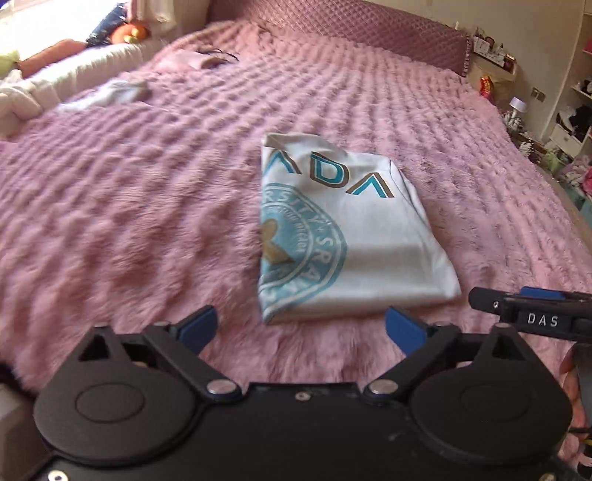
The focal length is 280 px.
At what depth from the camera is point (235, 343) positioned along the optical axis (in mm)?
214

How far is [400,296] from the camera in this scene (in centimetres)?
26.7

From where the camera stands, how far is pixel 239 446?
4.3cm

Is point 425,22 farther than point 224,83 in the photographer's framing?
Yes

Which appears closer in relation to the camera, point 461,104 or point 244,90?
point 244,90

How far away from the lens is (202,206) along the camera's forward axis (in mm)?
324

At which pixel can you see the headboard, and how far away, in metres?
(389, 33), 1.383 metres

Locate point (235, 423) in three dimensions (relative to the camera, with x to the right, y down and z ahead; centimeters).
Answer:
(-1.4, 4.0, 4.9)

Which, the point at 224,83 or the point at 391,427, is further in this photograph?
the point at 224,83

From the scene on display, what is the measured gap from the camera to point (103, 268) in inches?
9.30

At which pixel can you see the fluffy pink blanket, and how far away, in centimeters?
[129, 222], 28.3 centimeters

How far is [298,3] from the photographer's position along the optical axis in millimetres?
1329

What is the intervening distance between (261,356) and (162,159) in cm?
34.4

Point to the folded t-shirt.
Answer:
(351,236)

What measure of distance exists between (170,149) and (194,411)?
454 millimetres

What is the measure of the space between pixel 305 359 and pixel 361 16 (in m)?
1.97

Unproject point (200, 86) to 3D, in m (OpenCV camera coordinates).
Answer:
(-0.298, -0.449, 0.680)

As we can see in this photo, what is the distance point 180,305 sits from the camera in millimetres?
231

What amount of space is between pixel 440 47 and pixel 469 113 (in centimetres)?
75.5

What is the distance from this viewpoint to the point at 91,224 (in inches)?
10.51
